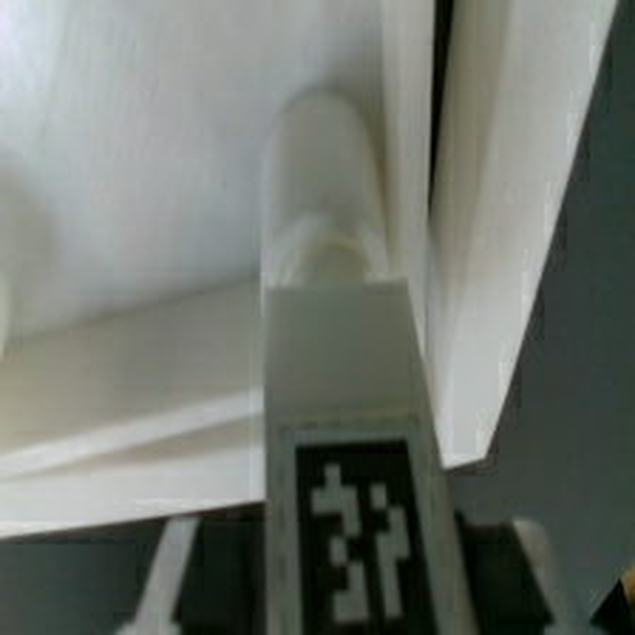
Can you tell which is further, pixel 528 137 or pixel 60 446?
pixel 60 446

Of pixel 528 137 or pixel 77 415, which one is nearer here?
pixel 528 137

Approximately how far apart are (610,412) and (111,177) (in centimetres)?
21.5

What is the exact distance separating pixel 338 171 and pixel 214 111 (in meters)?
0.036

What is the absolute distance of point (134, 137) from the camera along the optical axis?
0.400 feet

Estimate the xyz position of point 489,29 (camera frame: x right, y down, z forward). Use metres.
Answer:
(0.034, -0.032, 0.092)

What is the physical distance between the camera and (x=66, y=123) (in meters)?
0.119

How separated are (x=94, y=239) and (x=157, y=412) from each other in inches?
1.38

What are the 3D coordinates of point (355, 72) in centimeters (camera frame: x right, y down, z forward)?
(0.9, -3.5, 11.7)

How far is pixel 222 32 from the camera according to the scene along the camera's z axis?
11.0 cm

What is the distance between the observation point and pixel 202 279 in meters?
0.146

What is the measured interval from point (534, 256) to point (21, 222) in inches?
5.62

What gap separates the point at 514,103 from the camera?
0.304ft

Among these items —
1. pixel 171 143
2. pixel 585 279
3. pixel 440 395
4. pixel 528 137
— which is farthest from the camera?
pixel 585 279

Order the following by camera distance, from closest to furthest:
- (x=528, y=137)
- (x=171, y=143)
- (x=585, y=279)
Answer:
(x=528, y=137), (x=171, y=143), (x=585, y=279)

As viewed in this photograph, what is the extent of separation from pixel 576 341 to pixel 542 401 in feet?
0.079

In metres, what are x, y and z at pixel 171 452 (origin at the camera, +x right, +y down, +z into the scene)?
(-0.049, 0.025, 0.145)

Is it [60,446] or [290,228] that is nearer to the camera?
[290,228]

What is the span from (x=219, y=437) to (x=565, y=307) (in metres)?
0.131

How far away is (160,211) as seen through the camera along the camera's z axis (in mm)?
133

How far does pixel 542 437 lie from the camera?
213 millimetres

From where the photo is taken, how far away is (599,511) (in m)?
0.254

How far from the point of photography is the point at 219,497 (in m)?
0.157
